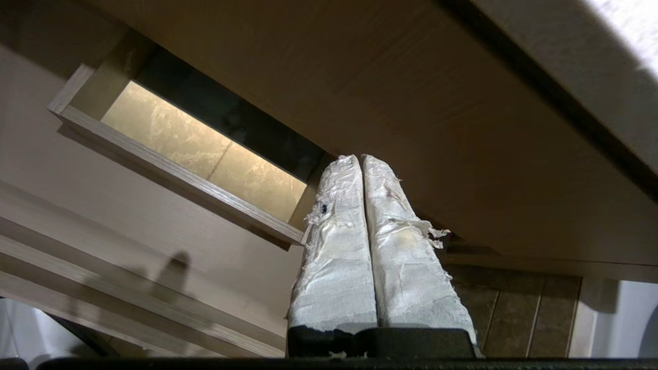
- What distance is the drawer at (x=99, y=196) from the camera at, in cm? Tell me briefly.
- It's 53.3 cm away.
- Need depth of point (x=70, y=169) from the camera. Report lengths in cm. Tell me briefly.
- Approximately 52.3 cm.
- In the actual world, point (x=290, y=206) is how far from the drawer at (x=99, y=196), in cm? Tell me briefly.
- I get 32.2 cm.
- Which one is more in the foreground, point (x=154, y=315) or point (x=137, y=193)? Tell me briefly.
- Point (x=154, y=315) is closer.
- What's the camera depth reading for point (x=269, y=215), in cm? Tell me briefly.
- Approximately 54.3 cm.
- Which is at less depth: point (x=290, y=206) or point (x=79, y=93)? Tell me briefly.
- That would be point (x=79, y=93).
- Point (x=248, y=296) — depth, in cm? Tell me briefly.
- About 60.8 cm from the camera.
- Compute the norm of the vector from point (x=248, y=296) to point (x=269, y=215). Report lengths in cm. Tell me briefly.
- About 17.4 cm, straight-line.
